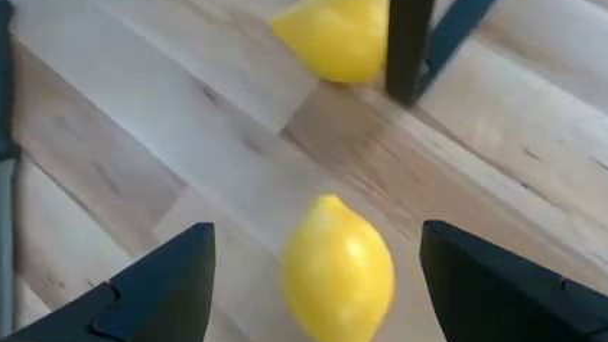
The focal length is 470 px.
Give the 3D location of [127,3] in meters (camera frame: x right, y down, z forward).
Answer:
(-0.099, -0.094, 0.257)

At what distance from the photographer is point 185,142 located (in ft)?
0.757

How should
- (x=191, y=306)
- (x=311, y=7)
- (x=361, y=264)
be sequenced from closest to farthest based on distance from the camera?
(x=191, y=306) → (x=361, y=264) → (x=311, y=7)

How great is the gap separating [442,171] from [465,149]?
0.014 meters

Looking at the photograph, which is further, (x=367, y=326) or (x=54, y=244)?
(x=54, y=244)

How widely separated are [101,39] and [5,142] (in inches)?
2.94

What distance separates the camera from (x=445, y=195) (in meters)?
0.206

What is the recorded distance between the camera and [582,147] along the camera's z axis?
202 mm

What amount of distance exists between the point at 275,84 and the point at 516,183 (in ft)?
0.388

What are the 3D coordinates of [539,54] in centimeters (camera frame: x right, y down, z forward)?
(10.6, -5.3, 21.5)

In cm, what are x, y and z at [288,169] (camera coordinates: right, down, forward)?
(-0.8, -0.1, 22.0)

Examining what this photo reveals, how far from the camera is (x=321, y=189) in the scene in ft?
0.705

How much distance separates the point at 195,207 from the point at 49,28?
143 millimetres

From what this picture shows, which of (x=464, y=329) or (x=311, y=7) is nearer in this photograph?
(x=464, y=329)

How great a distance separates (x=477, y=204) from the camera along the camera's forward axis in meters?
0.203

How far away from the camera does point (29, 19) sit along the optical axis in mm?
265

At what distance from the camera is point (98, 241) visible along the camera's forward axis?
225 mm

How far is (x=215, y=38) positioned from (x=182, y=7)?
29 mm

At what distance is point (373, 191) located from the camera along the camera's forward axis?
0.211 meters

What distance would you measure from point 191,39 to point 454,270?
0.198 metres

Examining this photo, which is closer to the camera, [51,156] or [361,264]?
[361,264]

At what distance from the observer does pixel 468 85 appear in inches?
8.51

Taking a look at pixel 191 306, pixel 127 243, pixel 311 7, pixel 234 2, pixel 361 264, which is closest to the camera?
pixel 191 306
